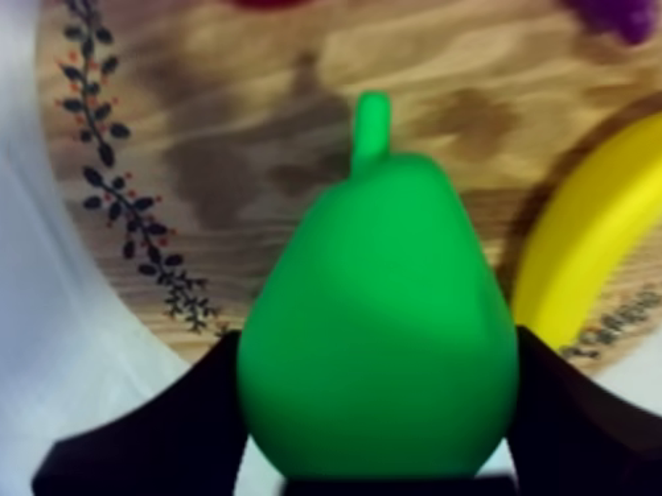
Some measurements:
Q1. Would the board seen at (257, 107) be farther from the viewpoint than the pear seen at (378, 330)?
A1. Yep

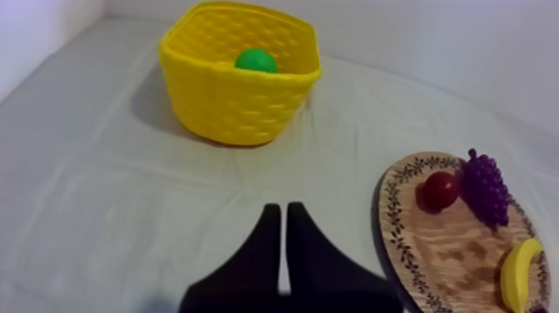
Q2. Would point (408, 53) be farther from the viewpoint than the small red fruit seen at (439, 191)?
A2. Yep

